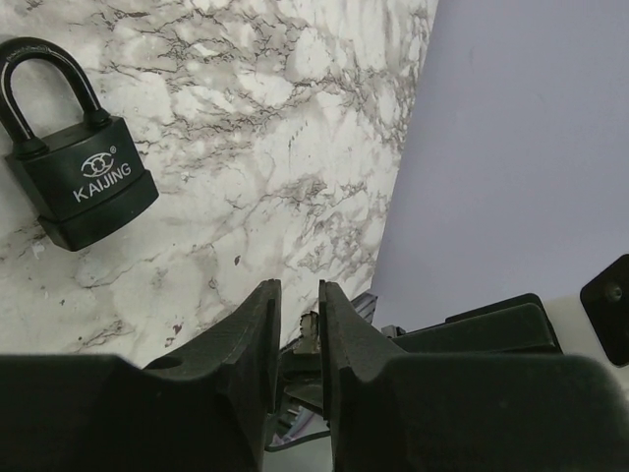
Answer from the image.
> Need depth of pixel x=542, y=347 from the camera.
0.175 m.
> Where along the depth axis is pixel x=598, y=202, counting from the camera?
0.611 m.
> How much extra distance from the camera does pixel x=506, y=156 have compared with pixel x=158, y=56?
0.439 m.
> What's the depth to pixel x=155, y=447?
0.047 m.
